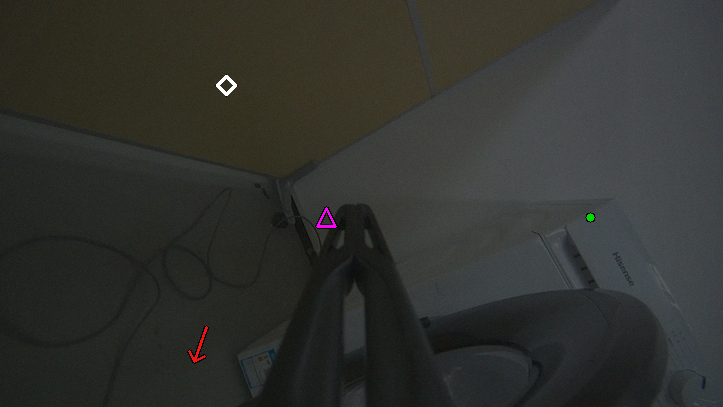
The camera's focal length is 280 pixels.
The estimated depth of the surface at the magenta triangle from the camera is 1.195 m.
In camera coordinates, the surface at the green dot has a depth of 0.443 m.
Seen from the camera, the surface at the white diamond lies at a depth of 0.617 m.
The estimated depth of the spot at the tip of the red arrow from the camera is 0.610 m.
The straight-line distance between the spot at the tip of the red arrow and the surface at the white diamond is 0.633 m.
